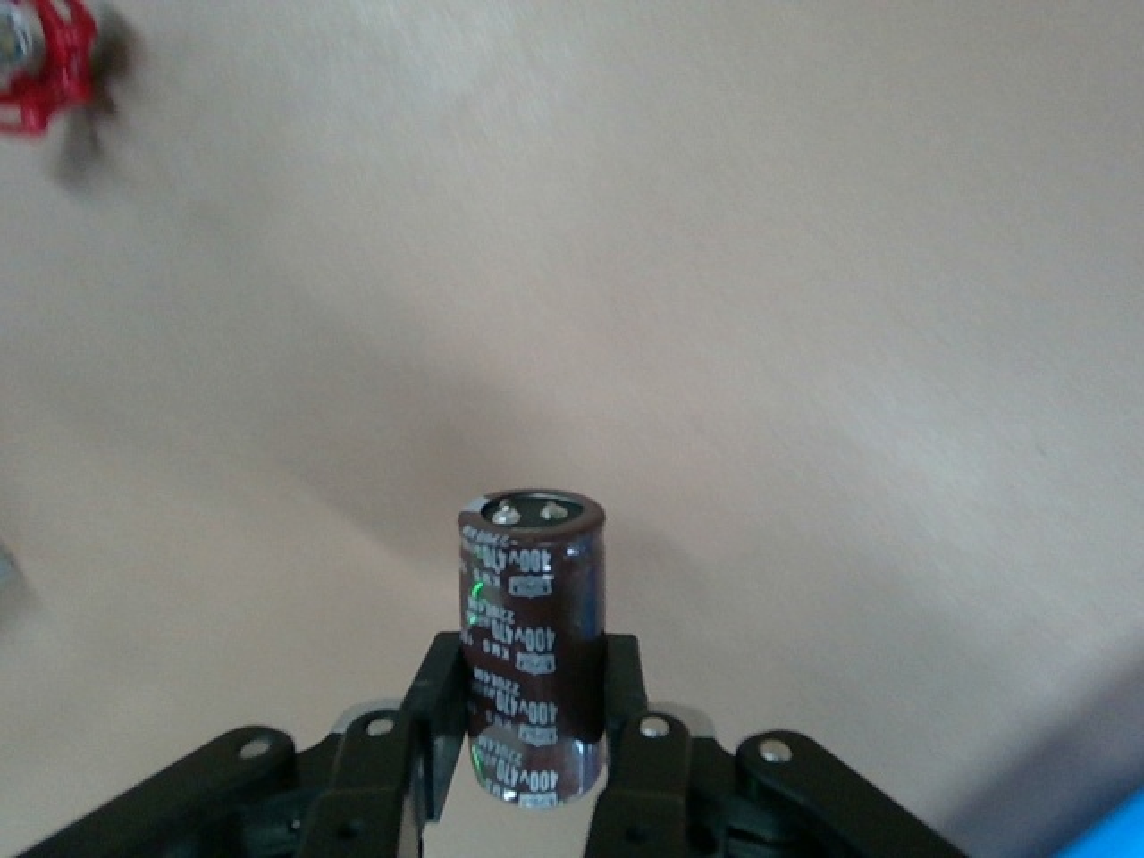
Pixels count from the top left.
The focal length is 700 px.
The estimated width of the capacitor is 3.0 centimeters.
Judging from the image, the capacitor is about 6.6 centimeters long.
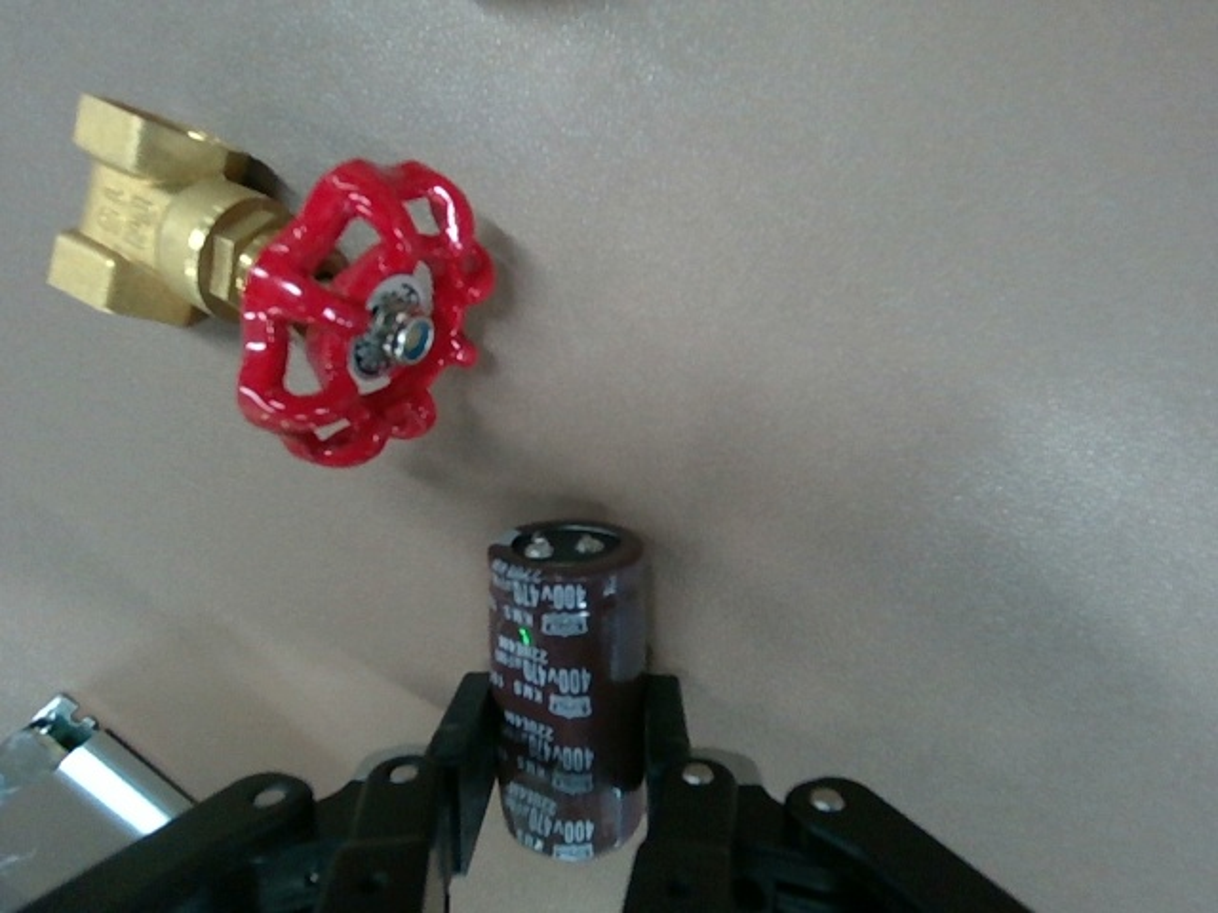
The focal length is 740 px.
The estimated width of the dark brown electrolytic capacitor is 3.0 centimeters.
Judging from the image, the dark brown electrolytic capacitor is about 6.6 centimeters long.
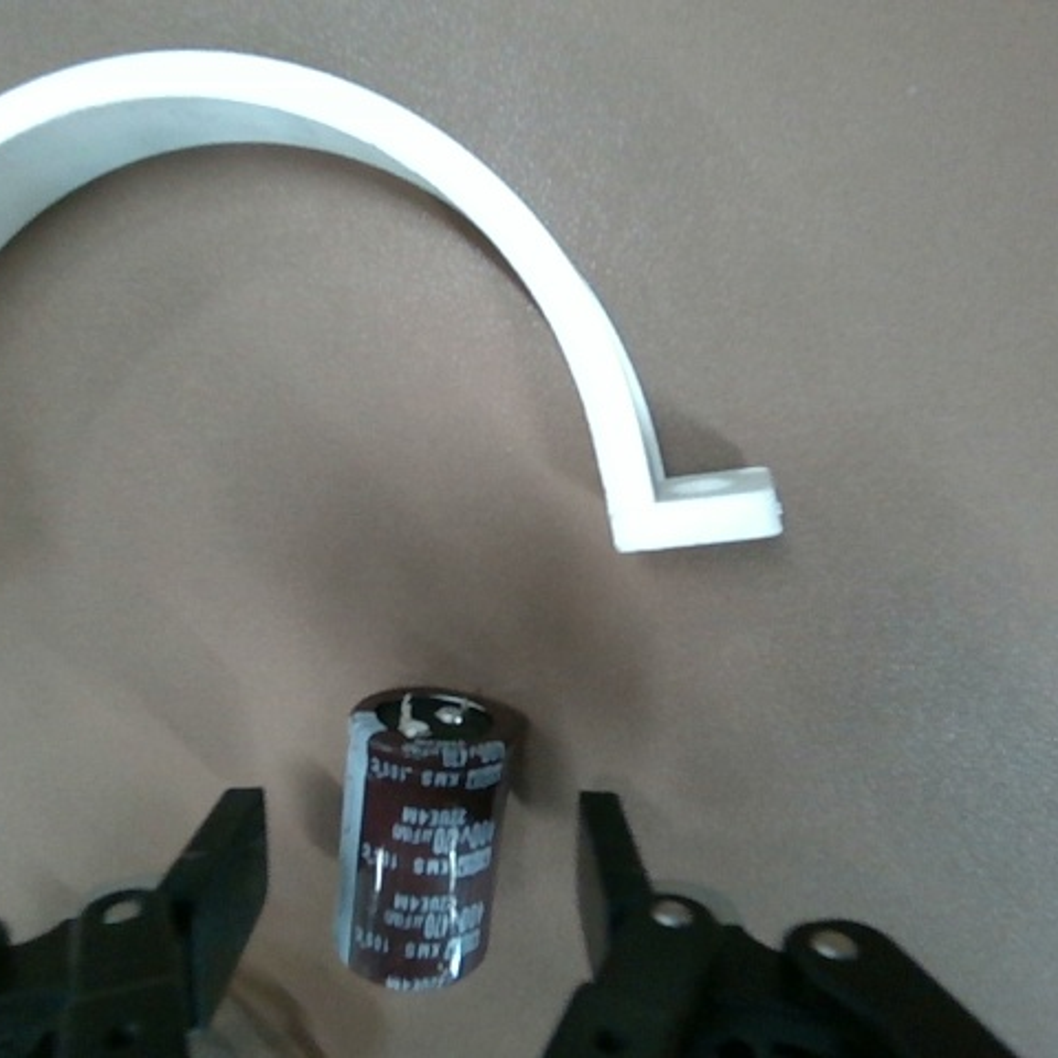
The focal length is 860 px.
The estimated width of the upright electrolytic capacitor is 2.7 centimeters.
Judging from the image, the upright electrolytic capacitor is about 5.2 centimeters long.
